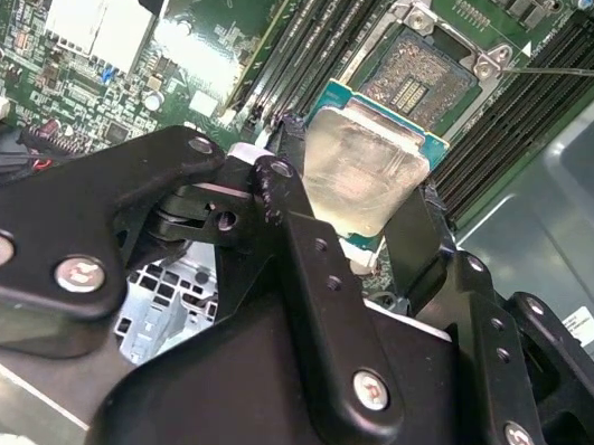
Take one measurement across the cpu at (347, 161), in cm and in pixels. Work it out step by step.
Real size ≈ 4.0 cm
Edges: (305, 137), (406, 196)
Size in the image = √((406 − 305)² + (196 − 137)²) = 117 px
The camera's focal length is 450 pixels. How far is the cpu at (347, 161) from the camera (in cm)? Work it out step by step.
Distance from the camera = focal length × real size ÷ size in the image = 450 × 4.0 ÷ 117 = 15.4 cm
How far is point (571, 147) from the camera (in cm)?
25.8
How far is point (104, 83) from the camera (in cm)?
24.7
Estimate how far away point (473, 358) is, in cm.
8.1
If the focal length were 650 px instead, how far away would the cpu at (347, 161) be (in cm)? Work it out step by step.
Distance from the camera = focal length × real size ÷ size in the image = 650 × 4.0 ÷ 117 = 22.2 cm
